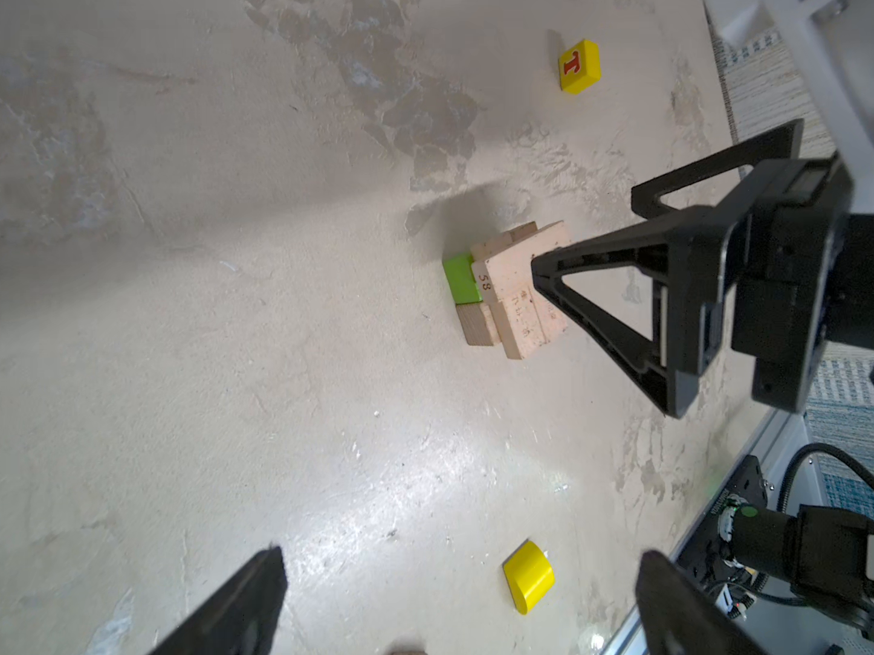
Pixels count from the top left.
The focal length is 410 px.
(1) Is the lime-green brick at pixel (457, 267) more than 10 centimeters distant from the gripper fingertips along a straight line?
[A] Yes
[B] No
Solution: A
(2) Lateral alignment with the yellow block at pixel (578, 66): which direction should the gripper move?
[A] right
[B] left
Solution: A
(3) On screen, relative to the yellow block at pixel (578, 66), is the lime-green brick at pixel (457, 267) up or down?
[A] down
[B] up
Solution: A
